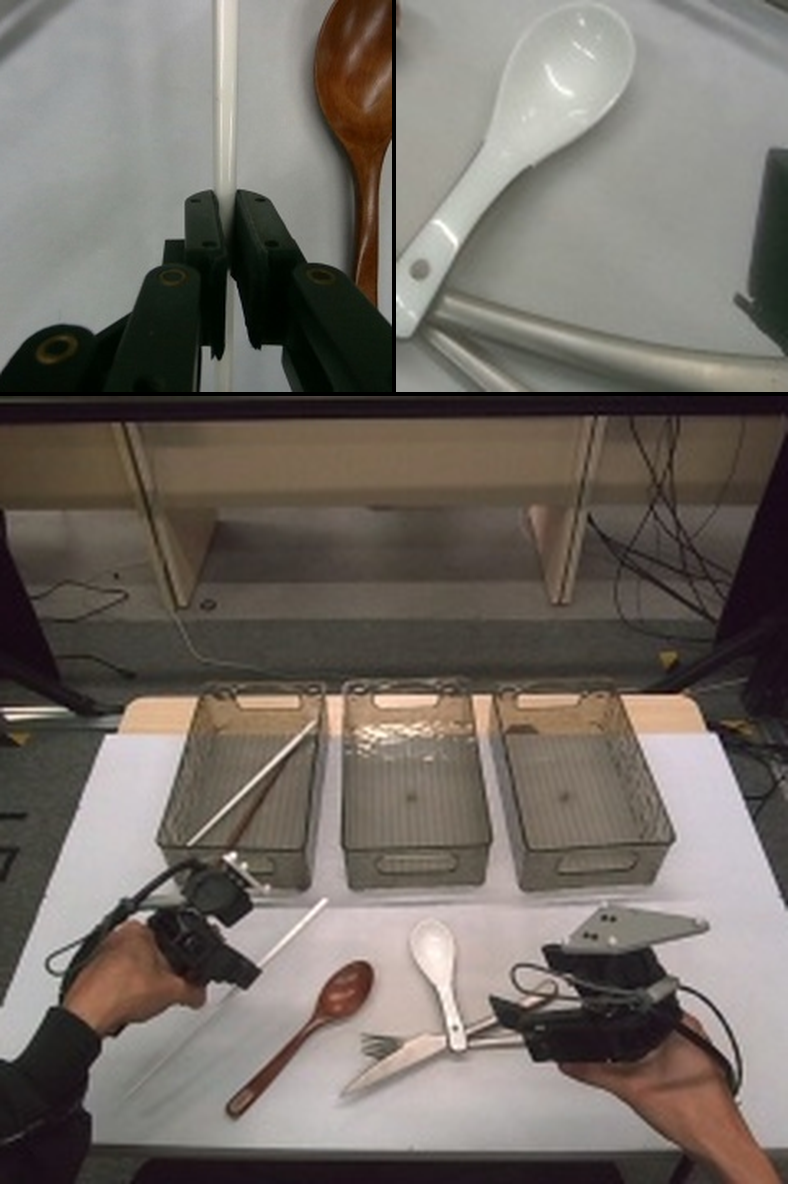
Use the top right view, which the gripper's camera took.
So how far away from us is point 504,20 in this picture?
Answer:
0.273 metres.
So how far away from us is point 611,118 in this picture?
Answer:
0.254 metres.
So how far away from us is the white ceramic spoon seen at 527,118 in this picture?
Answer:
0.235 metres.
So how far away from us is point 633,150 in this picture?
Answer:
0.248 metres.
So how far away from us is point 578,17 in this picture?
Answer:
0.251 metres.
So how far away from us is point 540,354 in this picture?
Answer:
0.207 metres.
